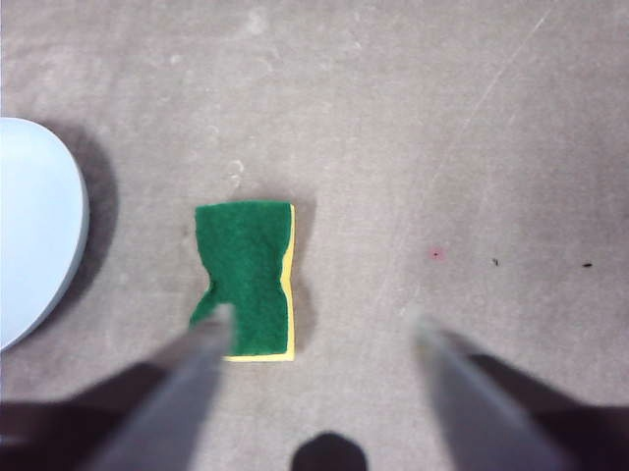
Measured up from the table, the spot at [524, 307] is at 0 millimeters.
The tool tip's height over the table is 165 millimeters.
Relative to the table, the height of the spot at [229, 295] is 33 millimeters.
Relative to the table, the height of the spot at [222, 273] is 29 millimeters.
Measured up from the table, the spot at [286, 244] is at 24 millimeters.
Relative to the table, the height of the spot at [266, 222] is 33 millimeters.
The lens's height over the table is 298 millimeters.
